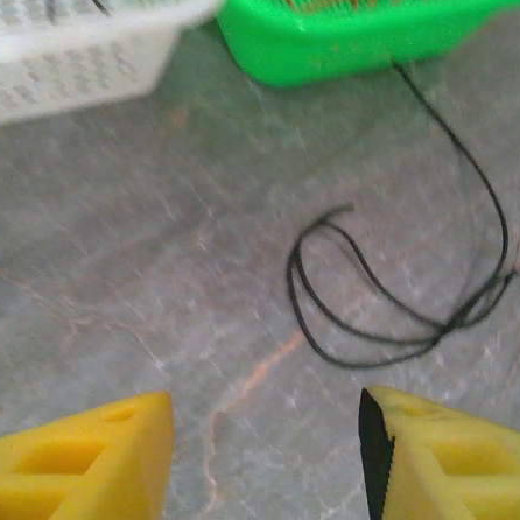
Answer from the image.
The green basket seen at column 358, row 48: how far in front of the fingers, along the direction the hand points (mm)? Around 249 millimeters.
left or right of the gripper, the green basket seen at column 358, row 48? Right.
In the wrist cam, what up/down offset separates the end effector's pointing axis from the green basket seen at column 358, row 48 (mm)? 56 millimeters up.
